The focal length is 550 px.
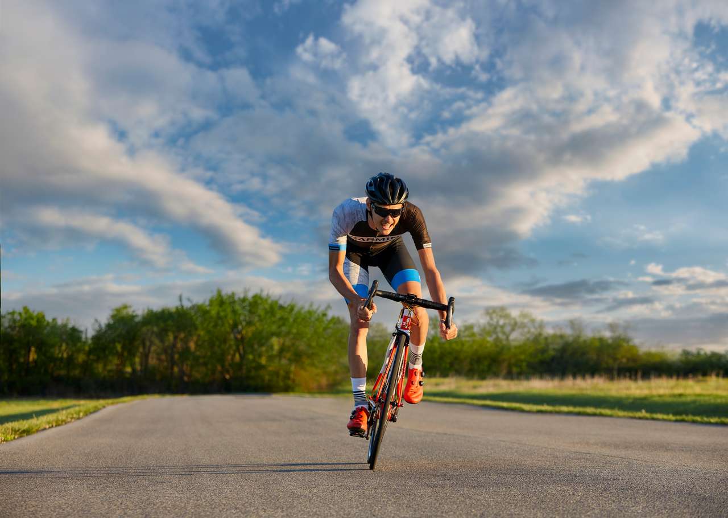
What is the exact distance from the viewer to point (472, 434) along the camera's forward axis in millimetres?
8797

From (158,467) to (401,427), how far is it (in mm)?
5327

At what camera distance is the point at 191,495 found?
4043 mm

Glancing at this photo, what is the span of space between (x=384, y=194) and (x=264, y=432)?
5708mm

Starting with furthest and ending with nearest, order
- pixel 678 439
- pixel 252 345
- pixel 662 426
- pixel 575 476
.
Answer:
pixel 252 345, pixel 662 426, pixel 678 439, pixel 575 476

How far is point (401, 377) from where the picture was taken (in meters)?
5.54

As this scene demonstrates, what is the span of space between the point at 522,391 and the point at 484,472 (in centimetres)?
2837

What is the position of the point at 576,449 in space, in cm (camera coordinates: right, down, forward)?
(258, 231, 667)

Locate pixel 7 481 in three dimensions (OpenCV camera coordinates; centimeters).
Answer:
(-303, 189, 467)

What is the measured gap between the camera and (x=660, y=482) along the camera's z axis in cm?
427

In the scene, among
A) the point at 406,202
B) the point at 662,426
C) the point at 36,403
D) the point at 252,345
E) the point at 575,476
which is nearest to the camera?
the point at 575,476

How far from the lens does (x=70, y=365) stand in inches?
2315

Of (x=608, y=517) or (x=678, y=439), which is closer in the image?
(x=608, y=517)

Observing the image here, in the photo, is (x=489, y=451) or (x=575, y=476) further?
(x=489, y=451)

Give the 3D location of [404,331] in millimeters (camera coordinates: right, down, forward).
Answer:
(414, 738, 5598)

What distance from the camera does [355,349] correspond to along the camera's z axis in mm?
5895

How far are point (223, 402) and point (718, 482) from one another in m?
23.0

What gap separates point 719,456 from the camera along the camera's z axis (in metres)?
6.30

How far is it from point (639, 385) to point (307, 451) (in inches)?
1118

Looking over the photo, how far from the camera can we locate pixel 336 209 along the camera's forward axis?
5703 mm

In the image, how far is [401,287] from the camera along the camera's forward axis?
582cm

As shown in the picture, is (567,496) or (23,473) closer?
(567,496)

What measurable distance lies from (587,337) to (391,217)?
261ft
